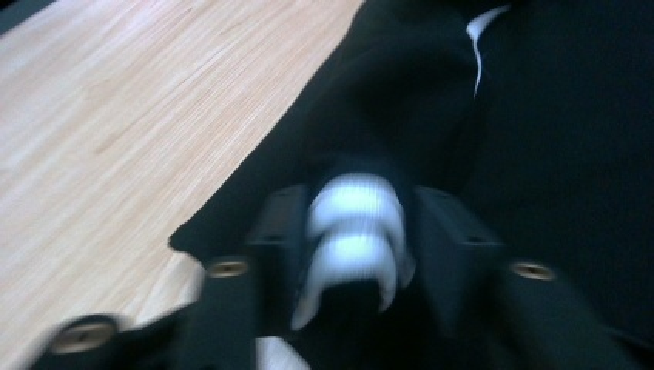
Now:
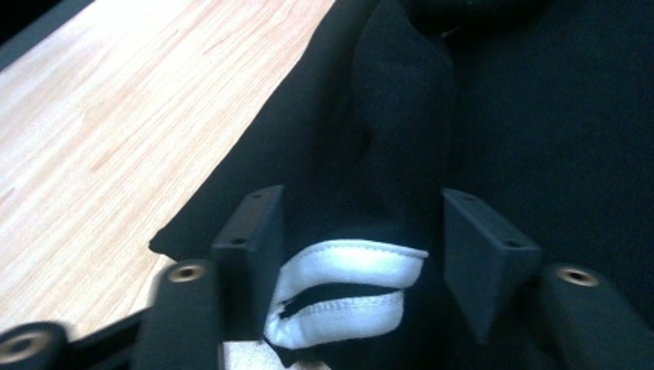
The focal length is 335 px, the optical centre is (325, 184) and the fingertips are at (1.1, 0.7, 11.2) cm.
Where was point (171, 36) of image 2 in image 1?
[184, 14]
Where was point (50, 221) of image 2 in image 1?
[47, 206]
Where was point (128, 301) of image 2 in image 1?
[139, 300]
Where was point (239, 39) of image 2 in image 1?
[260, 21]
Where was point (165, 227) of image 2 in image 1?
[187, 222]
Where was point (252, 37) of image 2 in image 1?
[274, 20]
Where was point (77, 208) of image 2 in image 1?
[79, 194]
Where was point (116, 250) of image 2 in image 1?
[123, 243]
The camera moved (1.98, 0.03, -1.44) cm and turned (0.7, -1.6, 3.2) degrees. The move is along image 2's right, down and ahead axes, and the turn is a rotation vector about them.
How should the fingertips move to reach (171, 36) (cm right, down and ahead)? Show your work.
Match in image 1: (184, 14)
Lens distortion: small
Without the rotation = (184, 14) rotated by (-0.7, 1.6, -3.2) degrees = (187, 29)
Parallax in x = 187 - 171 = 16 px
Pixels from centre = 187 - 325 = -138 px
Depth = (focal length * move right - pixels from centre * move ahead) / parallax = (335 * 1.98 - (-138) * (-1.44)) / 16 = (663.3 - 198.72) / 16 = 464.58 / 16 = 29.0 cm
Right of the camera ≈ -13.4 cm
Down from the camera ≈ -13.0 cm
From the fingertips = (right, down, depth) - fingertips = (-13.4, -13.0, 29.0) - (1.1, 0.7, 11.2) = (-14.5, -13.7, 17.8) cm
Between the fingers? no
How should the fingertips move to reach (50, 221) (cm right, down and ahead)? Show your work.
Match in image 1: (47, 206)
Lens distortion: small
Without the rotation = (47, 206) rotated by (-0.7, 1.6, -3.2) degrees = (64, 224)
Parallax in x = 64 - 50 = 14 px
Pixels from centre = 64 - 325 = -261 px
Depth = (focal length * move right - pixels from centre * move ahead) / parallax = (335 * 1.98 - (-261) * (-1.44)) / 14 = (663.3 - 375.84) / 14 = 287.46 / 14 = 20.5 cm
Right of the camera ≈ -17.1 cm
Down from the camera ≈ 2.3 cm
From the fingertips = (right, down, depth) - fingertips = (-17.1, 2.3, 20.5) - (1.1, 0.7, 11.2) = (-18.2, 1.6, 9.3) cm
Between the fingers? no
